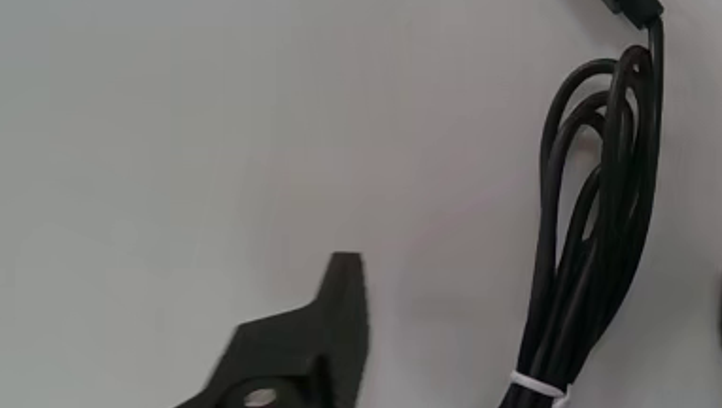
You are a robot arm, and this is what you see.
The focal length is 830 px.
Is the point at <564, 114> farther from the camera than the point at <17, 84>, or is it the other way around? -> The point at <17, 84>.
Is the point at <120, 301> farther from the camera than the point at <671, 342>, or is it the other way around? -> The point at <120, 301>.
Can you tell how far the point at <575, 118> is from the camera? Use millimetres. -> 157 millimeters.
is the camera less than 120 millimeters away from the point at <698, 386>
(Y/N) -> N.
Taking 90 millimeters as the threshold, is the point at <575, 155> beyond it from the camera? (Y/N) -> Y.
